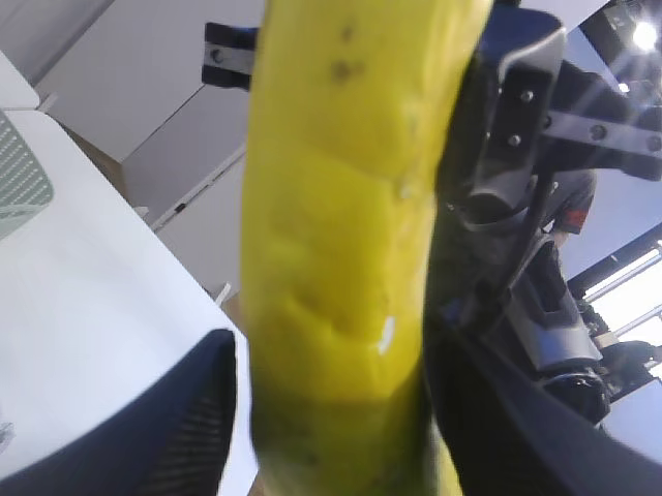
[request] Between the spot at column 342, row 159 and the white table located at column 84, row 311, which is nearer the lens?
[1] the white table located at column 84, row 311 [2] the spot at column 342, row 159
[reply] [2]
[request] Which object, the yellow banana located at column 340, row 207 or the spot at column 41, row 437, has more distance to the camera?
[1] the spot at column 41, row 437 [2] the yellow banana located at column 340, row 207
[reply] [1]
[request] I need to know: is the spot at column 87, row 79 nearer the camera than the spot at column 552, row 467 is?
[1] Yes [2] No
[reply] [2]
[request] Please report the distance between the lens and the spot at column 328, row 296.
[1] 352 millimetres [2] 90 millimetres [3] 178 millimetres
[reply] [2]
